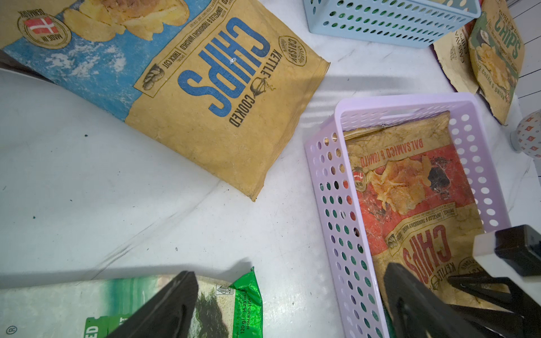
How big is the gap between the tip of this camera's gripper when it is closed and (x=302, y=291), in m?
0.155

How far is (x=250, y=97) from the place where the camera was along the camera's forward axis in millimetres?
208

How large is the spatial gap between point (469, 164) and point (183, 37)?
0.401 m

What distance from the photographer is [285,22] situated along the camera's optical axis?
0.261 metres

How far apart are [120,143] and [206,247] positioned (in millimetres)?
122

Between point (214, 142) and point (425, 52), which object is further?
point (425, 52)

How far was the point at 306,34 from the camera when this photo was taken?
271 millimetres

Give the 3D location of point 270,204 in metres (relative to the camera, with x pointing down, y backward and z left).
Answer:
(0.038, -0.222, 0.010)

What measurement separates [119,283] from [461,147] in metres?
0.440

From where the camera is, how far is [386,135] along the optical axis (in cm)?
26.6

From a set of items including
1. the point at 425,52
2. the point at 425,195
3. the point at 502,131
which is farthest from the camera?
the point at 502,131

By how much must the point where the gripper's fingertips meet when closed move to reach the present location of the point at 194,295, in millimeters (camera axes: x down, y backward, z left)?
(9, 0, 43)

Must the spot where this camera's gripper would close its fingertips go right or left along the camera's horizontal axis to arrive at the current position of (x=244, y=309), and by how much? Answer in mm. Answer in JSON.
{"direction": "left", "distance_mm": 34}

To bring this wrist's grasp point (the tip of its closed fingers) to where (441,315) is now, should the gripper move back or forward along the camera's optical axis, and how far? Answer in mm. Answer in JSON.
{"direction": "back", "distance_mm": 34}

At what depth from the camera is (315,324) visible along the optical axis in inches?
8.83

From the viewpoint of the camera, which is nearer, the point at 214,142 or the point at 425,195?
the point at 214,142

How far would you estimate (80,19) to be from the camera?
0.161m

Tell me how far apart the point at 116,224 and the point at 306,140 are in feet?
0.704

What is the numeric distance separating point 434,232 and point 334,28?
0.304 metres

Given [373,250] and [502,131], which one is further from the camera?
[502,131]

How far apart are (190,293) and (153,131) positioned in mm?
138

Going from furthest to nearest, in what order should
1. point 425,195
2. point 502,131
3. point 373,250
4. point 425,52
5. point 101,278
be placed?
point 502,131, point 425,52, point 425,195, point 373,250, point 101,278

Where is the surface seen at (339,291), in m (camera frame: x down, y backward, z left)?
(0.136, -0.226, -0.072)

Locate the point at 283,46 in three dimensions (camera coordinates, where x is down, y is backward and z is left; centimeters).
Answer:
(-14.4, -23.5, -0.5)

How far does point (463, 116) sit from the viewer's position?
275 millimetres

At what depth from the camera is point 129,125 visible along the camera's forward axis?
16.6 centimetres

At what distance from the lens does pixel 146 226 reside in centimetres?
17.5
